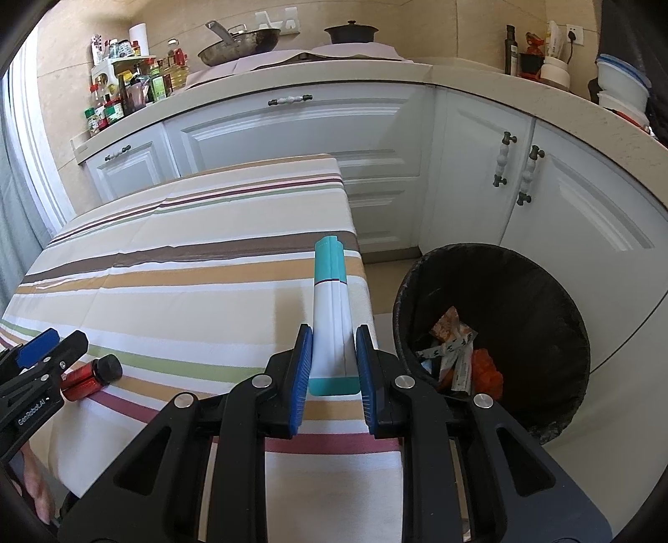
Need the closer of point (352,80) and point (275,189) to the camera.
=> point (275,189)
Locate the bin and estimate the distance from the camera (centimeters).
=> (539,300), 28.8 cm
